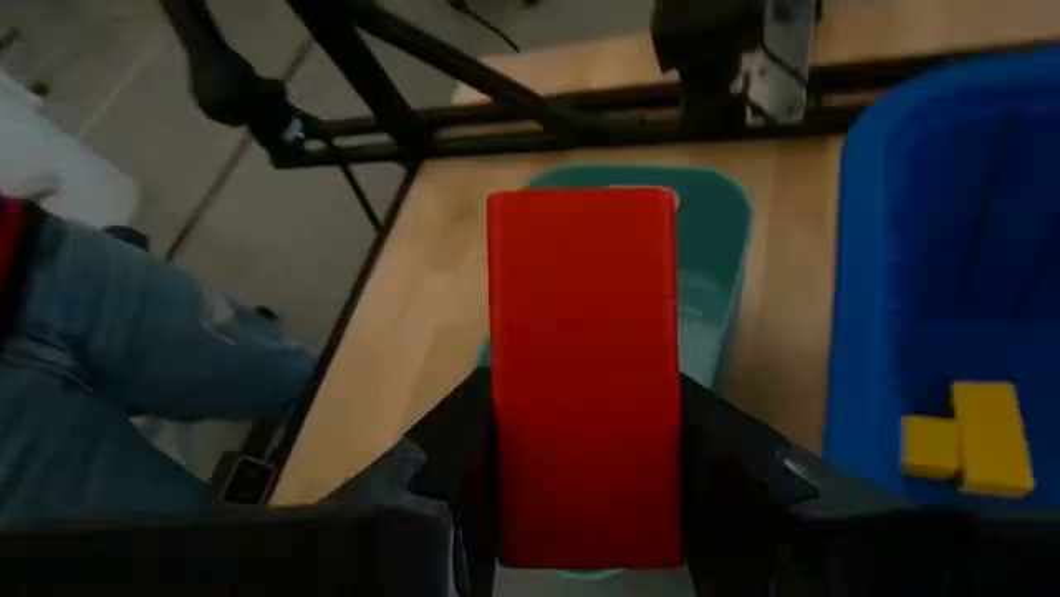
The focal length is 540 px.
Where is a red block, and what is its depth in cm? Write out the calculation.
Pixel: (583, 332)
Opposite edges: (490, 381), (679, 376)
Apparent size = √((679 − 490)² + (381 − 376)²) = 189 px
Physical size ≈ 3.1 cm
Distance from the camera = focal length × physical size ÷ apparent size = 540 × 3.1 ÷ 189 = 8.9 cm
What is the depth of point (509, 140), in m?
0.632
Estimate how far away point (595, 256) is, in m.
0.088
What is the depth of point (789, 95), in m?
0.488
